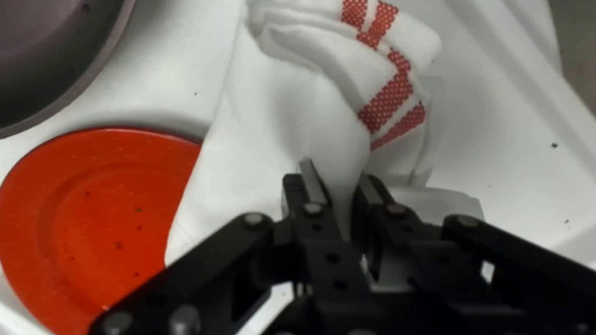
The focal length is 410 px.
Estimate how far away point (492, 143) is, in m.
0.275
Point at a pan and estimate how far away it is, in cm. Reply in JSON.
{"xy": [11, 9], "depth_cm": 26.9}
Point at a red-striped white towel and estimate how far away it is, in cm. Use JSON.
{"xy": [325, 100], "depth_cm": 15.0}
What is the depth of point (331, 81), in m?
0.149
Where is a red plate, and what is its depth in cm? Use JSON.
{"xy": [89, 196], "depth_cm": 32.9}
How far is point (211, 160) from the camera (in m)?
0.168
